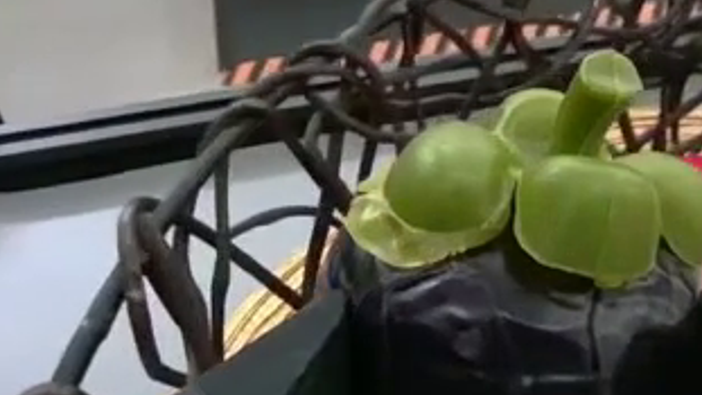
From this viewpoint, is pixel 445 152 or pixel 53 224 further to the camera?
pixel 53 224

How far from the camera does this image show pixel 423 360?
0.090 metres

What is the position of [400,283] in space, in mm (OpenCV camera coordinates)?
(7, 11, 93)

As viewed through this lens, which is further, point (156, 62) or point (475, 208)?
point (156, 62)

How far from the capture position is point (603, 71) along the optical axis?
0.299 feet

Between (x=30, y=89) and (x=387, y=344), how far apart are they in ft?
6.093

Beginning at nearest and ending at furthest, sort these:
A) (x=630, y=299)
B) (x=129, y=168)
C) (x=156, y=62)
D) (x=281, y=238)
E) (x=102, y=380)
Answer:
(x=630, y=299) → (x=102, y=380) → (x=281, y=238) → (x=129, y=168) → (x=156, y=62)

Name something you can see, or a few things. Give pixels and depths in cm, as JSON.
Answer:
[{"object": "purple eggplant", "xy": [518, 393], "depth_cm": 8.6}]

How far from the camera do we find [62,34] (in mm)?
1917

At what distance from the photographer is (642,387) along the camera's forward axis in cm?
8.7

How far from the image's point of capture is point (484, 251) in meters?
0.091

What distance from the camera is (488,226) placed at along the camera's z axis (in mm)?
91

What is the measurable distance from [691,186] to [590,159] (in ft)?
0.052

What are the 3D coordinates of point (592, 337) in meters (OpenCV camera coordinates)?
(0.029, 0.017, 0.085)

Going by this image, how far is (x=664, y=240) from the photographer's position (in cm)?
9.4

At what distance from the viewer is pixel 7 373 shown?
0.234 metres

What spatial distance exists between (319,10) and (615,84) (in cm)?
185.8

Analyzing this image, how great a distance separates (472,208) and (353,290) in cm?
2.0
